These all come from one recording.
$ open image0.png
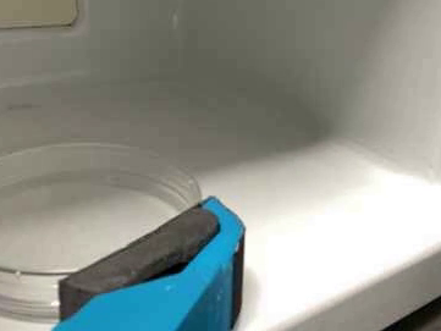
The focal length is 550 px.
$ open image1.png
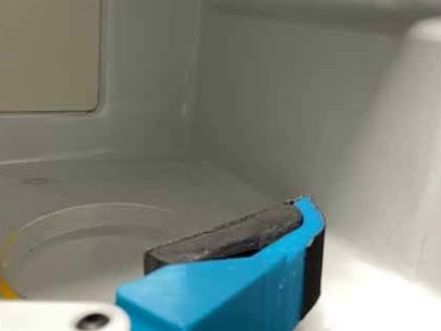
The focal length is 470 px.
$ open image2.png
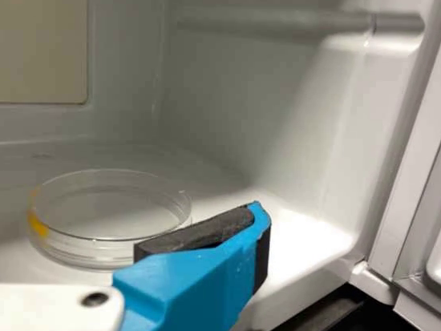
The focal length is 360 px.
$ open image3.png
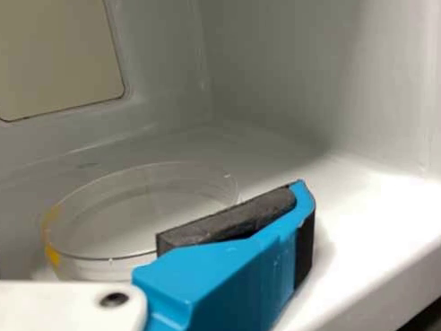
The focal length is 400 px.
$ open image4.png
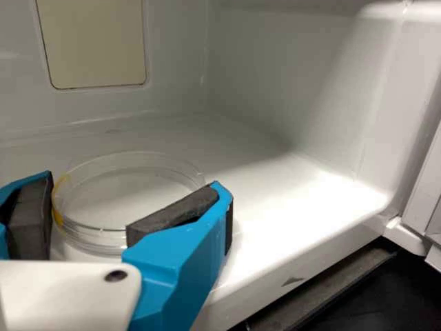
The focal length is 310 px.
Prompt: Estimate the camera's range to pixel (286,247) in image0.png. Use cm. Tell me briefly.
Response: Roughly 18.8 centimetres.

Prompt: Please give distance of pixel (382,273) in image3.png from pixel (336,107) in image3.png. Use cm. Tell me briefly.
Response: Somewhere around 10.6 centimetres.

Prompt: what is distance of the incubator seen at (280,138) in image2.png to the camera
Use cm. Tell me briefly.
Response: About 26.0 centimetres from the camera.

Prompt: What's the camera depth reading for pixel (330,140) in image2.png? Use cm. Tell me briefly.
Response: 22.5 centimetres from the camera.

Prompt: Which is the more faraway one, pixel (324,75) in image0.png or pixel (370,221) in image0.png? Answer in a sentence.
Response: I think pixel (324,75) in image0.png.

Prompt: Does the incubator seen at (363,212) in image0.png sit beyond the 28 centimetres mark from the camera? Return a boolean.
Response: false

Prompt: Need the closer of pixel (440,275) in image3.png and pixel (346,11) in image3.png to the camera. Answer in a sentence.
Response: Pixel (440,275) in image3.png is closer.

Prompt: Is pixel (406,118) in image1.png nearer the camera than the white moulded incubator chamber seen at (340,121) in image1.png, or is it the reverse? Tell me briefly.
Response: pixel (406,118) in image1.png

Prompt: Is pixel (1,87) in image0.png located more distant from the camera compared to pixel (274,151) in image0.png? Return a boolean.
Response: true

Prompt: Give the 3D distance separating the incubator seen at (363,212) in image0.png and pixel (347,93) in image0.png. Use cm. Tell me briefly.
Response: About 7.3 centimetres apart.

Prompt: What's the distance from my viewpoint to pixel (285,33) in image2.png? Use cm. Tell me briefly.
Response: Estimated at 25.1 centimetres.

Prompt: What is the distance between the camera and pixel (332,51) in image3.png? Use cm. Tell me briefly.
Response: 20.8 centimetres.

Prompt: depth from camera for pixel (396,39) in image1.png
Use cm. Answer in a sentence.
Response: It's roughly 20.3 centimetres from the lens.

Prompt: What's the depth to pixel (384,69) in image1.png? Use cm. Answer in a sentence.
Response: The camera is 20.9 centimetres from pixel (384,69) in image1.png.

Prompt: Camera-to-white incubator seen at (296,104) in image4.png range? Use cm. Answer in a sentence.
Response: The depth is 25.0 centimetres.

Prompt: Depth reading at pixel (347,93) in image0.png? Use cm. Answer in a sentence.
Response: The camera is 26.1 centimetres from pixel (347,93) in image0.png.

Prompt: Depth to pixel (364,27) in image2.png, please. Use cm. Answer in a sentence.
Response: Pixel (364,27) in image2.png sits about 20.6 centimetres away.

